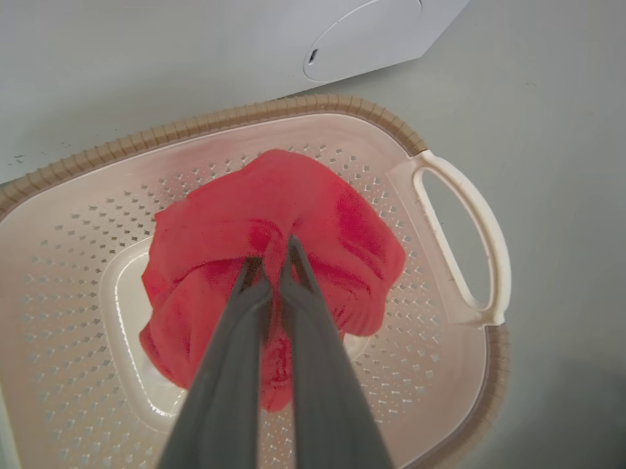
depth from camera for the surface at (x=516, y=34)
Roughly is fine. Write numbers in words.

Forty-five centimetres

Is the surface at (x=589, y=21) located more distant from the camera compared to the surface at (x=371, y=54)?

Yes

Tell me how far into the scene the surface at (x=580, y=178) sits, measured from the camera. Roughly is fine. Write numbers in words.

Forty-three centimetres

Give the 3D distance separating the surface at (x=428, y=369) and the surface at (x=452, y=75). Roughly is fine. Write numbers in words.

Thirty-six centimetres

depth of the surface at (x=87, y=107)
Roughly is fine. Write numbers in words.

Twenty-three centimetres

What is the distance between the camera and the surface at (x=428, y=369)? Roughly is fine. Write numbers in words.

Twenty-six centimetres

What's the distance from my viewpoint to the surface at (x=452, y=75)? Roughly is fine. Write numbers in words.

Forty-two centimetres

